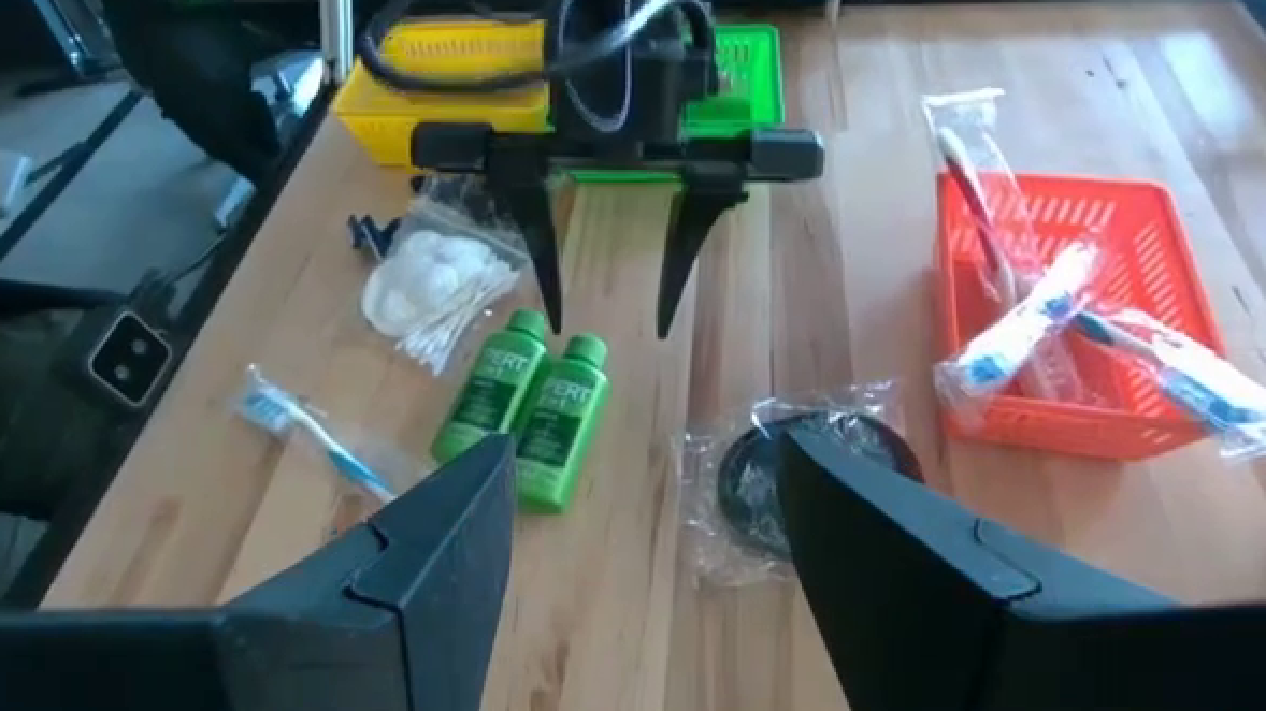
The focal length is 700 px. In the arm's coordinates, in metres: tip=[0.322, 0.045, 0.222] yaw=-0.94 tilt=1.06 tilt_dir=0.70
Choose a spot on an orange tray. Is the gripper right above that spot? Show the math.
Orange tray: pixel (1129, 430)
Spot straight below the gripper: below the image
Error right in the image ≈ 0.202 m
Error up in the image ≈ 0.104 m
Image right, in the arm's axes = (cos(yaw), sin(yaw)) = (cos(-0.94), sin(-0.94)) = (0.590, -0.808)
Image up, in the arm's axes = (-sin(yaw), cos(yaw)) = (0.808, 0.590)
Move = error right · image right + error up · image up = 0.202 · (0.590, -0.808) + 0.104 · (0.808, 0.590) = (0.203, -0.102) m
Target = tip + move = (0.322, 0.045) + (0.203, -0.102) = (0.525, -0.057) m
Length of the move = √(0.203² + (-0.102)²) = 0.227 m
Lined up (within 0.02 m)? 0.227 ≥ 0.02, so no
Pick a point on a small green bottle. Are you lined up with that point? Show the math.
Small green bottle: pixel (562, 415)
Spot straight below the gripper: below the image
Error right in the image ≈ -0.050 m
Error up in the image ≈ 0.140 m
Image right, in the arm's axes = (cos(yaw), sin(yaw)) = (cos(-0.94), sin(-0.94)) = (0.590, -0.808)
Image up, in the arm's axes = (-sin(yaw), cos(yaw)) = (0.808, 0.590)
Move = error right · image right + error up · image up = -0.050 · (0.590, -0.808) + 0.140 · (0.808, 0.590) = (0.084, 0.123) m
Target = tip + move = (0.322, 0.045) + (0.084, 0.123) = (0.406, 0.168) m
Length of the move = √(0.084² + 0.123²) = 0.149 m
Lined up (within 0.02 m)? 0.149 ≥ 0.02, so no
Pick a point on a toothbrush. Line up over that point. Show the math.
Toothbrush: pixel (269, 404)
Spot straight below the gripper: below the image
Error right in the image ≈ -0.218 m
Error up in the image ≈ 0.161 m
Image right, in the arm's axes = (cos(yaw), sin(yaw)) = (cos(-0.94), sin(-0.94)) = (0.590, -0.808)
Image up, in the arm's axes = (-sin(yaw), cos(yaw)) = (0.808, 0.590)
Move = error right · image right + error up · image up = -0.218 · (0.590, -0.808) + 0.161 · (0.808, 0.590) = (0.001, 0.271) m
Target = tip + move = (0.322, 0.045) + (0.001, 0.271) = (0.323, 0.316) m
Length of the move = √(0.001² + 0.271²) = 0.271 m
Lined up already (within 0.02 m)? 0.271 ≥ 0.02, so no
